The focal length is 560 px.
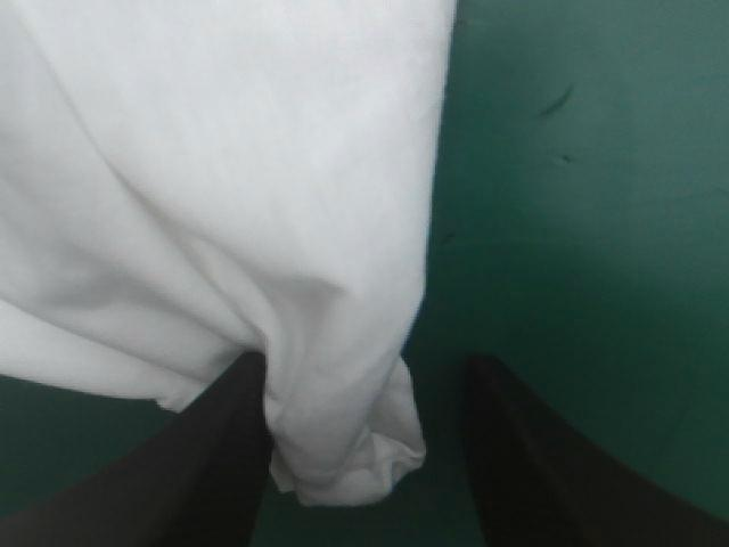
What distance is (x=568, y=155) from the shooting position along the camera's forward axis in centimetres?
10.4

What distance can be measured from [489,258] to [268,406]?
0.052m

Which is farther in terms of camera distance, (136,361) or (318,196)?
(136,361)

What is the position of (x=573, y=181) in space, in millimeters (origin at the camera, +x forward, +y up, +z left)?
(106, 12, -39)

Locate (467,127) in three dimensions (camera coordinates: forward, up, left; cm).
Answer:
(10.6, 2.2, -2.0)

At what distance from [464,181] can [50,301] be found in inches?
3.31

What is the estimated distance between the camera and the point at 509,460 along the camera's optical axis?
9.1 centimetres

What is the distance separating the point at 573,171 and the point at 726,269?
0.034 meters

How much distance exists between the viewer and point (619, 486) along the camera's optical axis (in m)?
0.073

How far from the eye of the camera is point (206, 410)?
0.302 feet

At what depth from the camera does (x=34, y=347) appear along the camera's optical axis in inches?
4.60

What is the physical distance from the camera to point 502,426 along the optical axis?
0.094m

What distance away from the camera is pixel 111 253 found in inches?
4.19

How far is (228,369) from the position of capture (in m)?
0.108

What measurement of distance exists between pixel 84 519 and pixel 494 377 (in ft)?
0.231

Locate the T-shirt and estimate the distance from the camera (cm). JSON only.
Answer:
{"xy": [229, 171], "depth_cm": 9.8}
